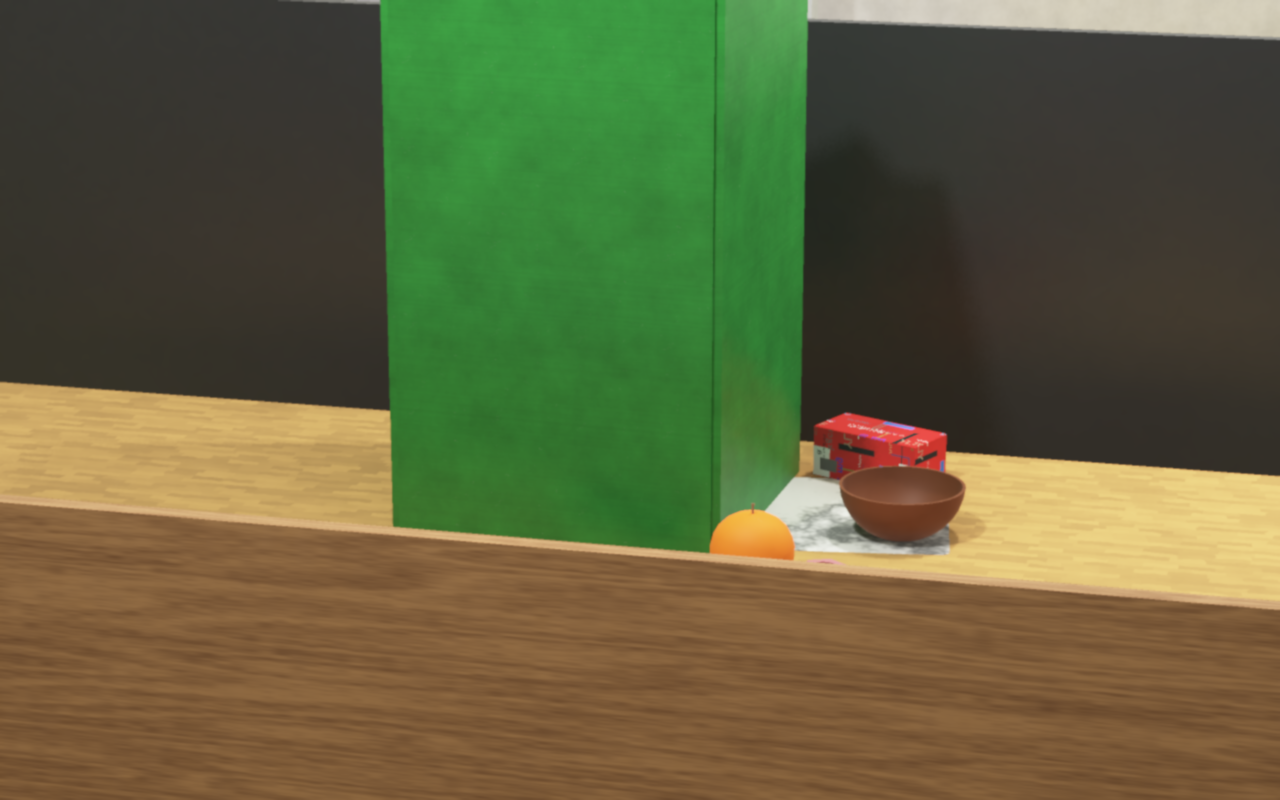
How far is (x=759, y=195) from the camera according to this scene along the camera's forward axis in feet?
9.30

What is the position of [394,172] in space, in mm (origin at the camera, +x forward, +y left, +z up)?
(2801, 238, 221)

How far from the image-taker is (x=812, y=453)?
3.16 m

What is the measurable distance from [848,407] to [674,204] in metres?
0.77

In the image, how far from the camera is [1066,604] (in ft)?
7.68

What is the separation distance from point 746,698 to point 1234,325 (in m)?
1.10

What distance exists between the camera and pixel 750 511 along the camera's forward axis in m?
2.73

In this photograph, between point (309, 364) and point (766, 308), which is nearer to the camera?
point (766, 308)

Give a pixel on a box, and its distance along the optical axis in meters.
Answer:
[873,446], 3.026 meters

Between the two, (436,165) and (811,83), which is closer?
(436,165)

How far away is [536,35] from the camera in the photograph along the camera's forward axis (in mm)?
2718

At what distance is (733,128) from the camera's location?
2.72 metres

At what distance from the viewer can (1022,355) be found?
3.37 metres

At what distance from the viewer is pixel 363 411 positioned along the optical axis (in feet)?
10.85

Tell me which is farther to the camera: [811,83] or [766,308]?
[811,83]

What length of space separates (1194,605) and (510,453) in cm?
78.6

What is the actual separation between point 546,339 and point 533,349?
18 mm

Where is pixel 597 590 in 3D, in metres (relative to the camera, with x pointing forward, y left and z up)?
(2.440, 0.036, -0.161)
